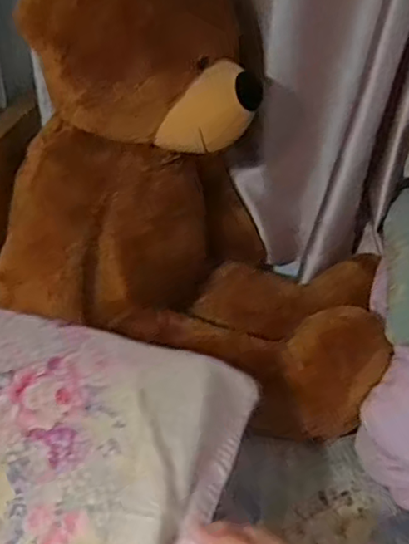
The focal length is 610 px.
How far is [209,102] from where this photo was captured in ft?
2.877

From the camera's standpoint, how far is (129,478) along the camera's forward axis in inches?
23.09

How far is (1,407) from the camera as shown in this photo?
643 mm

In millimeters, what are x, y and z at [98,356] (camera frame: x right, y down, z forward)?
(-133, 107, 763)

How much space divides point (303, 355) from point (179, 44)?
1.618ft

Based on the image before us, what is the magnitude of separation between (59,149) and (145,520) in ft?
1.809

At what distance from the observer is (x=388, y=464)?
90.3 centimetres

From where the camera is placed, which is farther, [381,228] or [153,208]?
[381,228]

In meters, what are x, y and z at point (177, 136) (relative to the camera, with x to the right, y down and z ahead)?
(-0.040, -0.202, 0.911)

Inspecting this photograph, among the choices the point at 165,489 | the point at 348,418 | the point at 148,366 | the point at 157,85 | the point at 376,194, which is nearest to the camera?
the point at 165,489

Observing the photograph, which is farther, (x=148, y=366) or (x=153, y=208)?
(x=153, y=208)

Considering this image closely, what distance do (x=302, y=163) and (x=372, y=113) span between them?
0.589ft

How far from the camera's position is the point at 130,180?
0.958m

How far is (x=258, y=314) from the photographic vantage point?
3.611ft

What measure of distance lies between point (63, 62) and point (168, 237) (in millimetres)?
341

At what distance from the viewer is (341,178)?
1108 mm

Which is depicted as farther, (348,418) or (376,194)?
(376,194)

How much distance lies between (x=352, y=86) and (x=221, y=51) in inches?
10.71

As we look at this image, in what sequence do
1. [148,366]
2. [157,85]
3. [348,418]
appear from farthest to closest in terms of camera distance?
1. [348,418]
2. [157,85]
3. [148,366]

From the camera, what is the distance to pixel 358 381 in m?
0.943

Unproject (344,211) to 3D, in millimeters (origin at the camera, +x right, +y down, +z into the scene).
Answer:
(262, -113, 1146)

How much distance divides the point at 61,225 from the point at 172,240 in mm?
230

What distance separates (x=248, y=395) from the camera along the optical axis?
80.1 centimetres
